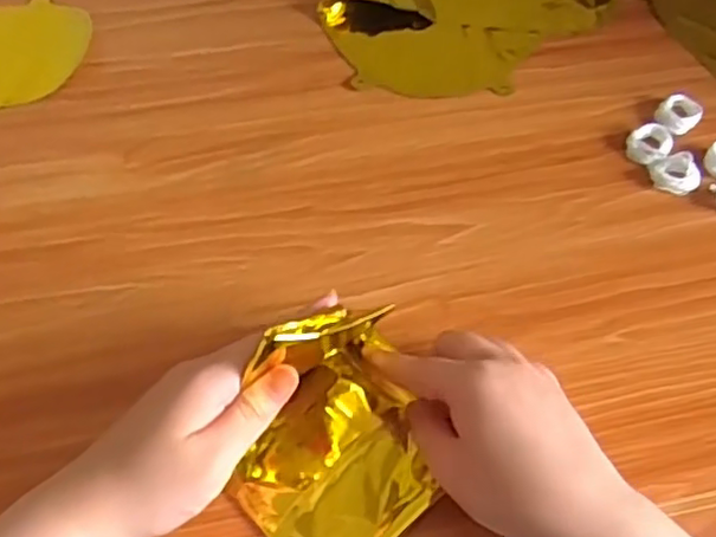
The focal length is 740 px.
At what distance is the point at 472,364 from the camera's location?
355 millimetres

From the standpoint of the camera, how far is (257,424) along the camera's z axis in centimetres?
34.6

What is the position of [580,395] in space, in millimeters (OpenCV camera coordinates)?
(126, 72, 412)

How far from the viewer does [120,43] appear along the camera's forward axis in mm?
586

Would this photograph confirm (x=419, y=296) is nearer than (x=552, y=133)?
Yes

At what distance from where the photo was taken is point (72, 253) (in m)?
0.468

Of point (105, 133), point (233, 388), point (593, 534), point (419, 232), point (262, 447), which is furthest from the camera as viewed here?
point (105, 133)

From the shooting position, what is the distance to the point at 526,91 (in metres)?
0.549

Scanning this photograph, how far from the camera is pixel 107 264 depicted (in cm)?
46.4

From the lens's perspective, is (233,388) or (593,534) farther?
(233,388)

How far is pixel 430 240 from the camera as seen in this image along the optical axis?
0.479 meters

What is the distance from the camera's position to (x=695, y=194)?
0.498 meters

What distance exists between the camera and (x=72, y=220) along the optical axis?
483 millimetres

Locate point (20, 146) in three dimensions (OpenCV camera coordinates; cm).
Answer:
(-23.3, -8.4, 52.1)

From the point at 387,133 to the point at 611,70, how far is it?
0.600 ft

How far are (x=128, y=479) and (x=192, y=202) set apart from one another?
21.8 centimetres

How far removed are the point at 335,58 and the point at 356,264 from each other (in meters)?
0.187

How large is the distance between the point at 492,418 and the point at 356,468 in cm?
8.8

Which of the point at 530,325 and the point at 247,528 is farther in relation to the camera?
the point at 530,325

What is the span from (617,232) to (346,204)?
17.9 cm

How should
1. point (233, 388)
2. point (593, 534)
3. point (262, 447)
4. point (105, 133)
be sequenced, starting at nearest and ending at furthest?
point (593, 534) → point (233, 388) → point (262, 447) → point (105, 133)

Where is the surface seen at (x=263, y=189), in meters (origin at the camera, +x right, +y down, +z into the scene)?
(-0.063, -0.053, 0.503)

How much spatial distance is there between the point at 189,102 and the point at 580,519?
39.8 cm
